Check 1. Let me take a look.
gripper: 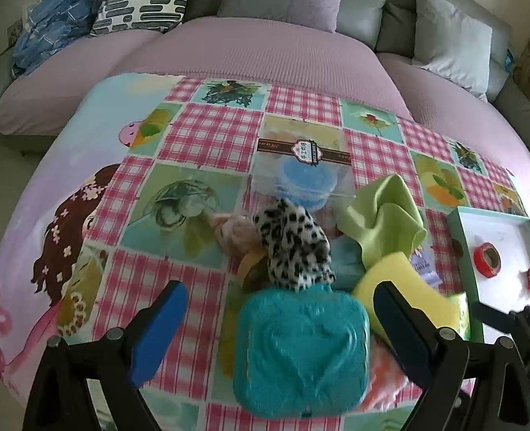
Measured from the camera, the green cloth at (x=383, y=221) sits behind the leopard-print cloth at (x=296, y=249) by 9.1 centimeters.
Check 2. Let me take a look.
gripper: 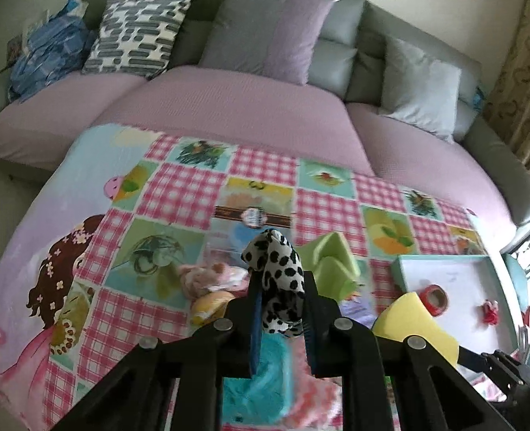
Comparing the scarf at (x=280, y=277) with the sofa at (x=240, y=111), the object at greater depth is the sofa.
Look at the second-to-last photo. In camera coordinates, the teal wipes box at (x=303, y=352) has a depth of 11.7 centimeters.
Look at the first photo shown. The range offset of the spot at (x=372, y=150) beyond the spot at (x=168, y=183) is 6.7 centimeters.
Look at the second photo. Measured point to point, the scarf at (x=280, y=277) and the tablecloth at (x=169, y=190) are 31.4 centimeters apart.
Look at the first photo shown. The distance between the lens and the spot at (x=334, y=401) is 10.4 centimeters.
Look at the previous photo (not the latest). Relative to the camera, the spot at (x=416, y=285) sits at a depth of 15.9 centimeters.
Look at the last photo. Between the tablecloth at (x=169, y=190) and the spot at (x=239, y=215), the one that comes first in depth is the spot at (x=239, y=215).
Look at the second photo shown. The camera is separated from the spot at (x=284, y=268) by 11.0 centimeters.
